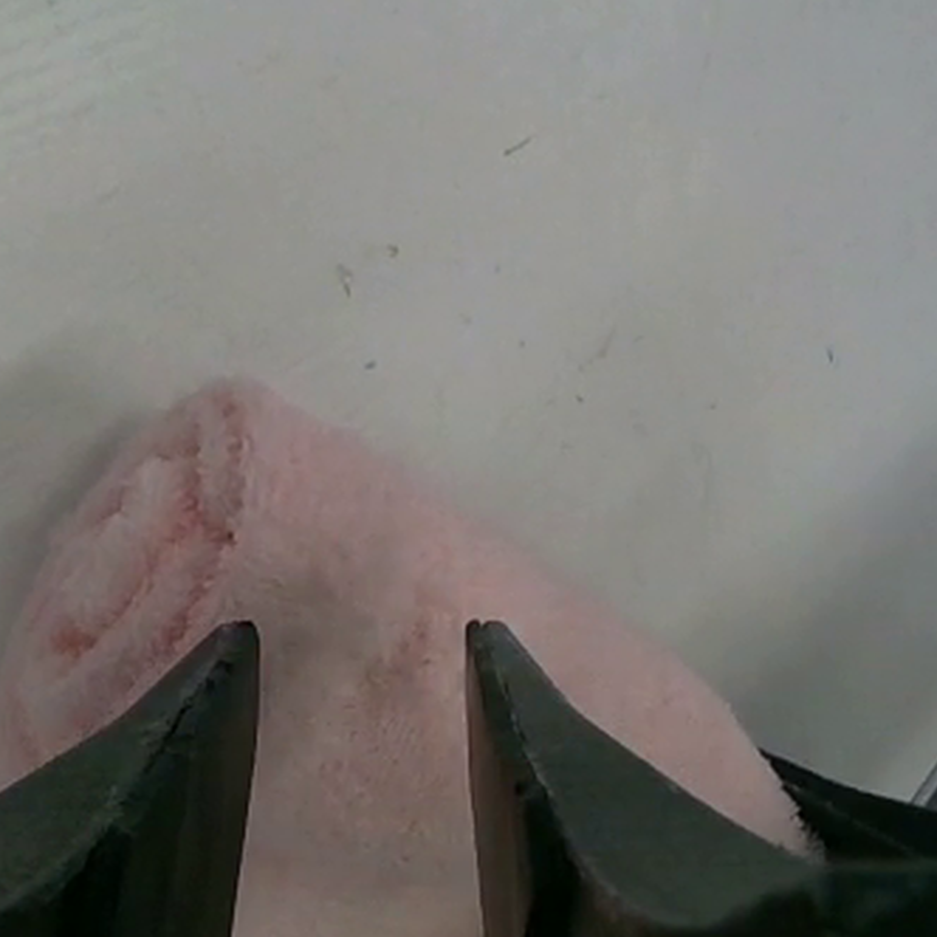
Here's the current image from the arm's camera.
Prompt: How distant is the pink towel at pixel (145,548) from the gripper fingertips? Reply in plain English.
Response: Straight-line range from the fingertips to the pink towel at pixel (145,548): 5.6 cm.

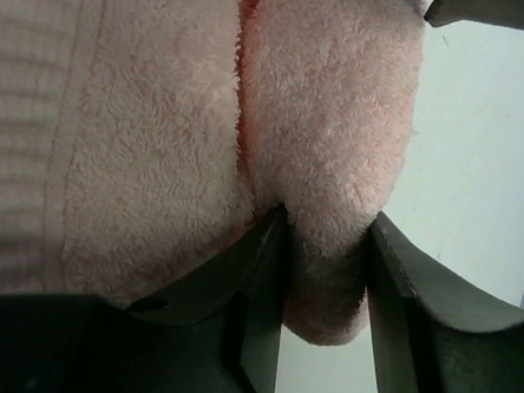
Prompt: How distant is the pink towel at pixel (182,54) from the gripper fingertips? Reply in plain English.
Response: Straight-line range from the fingertips to the pink towel at pixel (182,54): 6.8 cm.

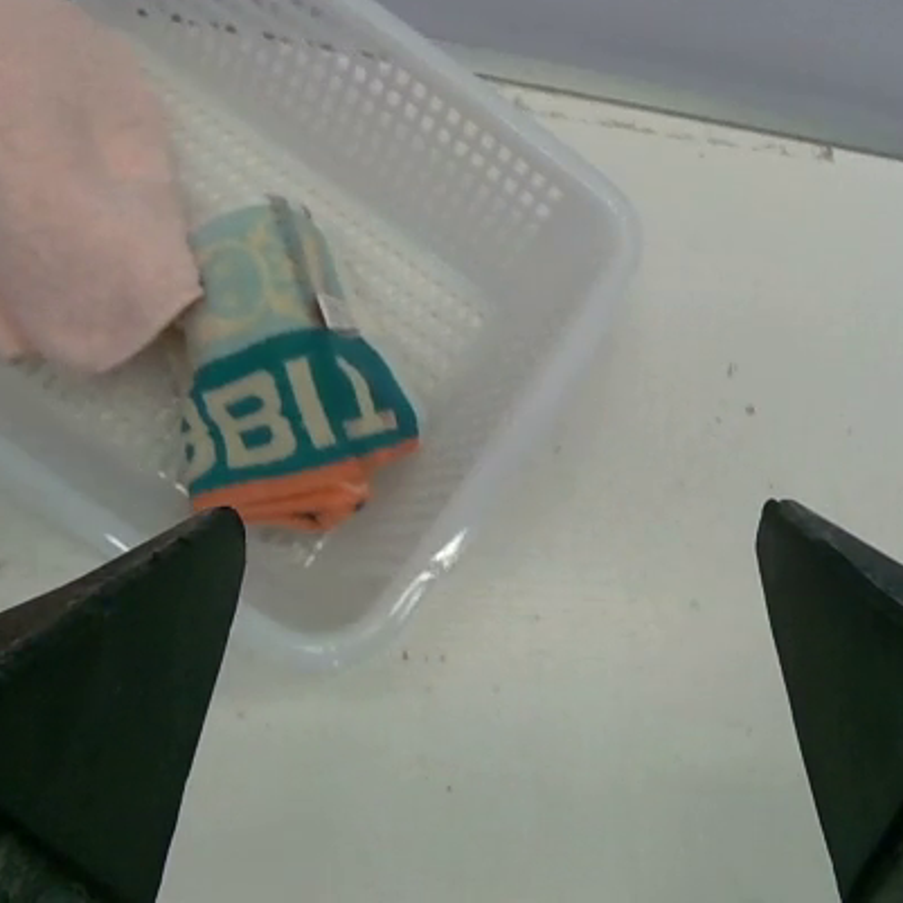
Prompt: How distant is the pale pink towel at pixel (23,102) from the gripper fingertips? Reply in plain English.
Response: Straight-line range from the fingertips to the pale pink towel at pixel (23,102): 34.6 cm.

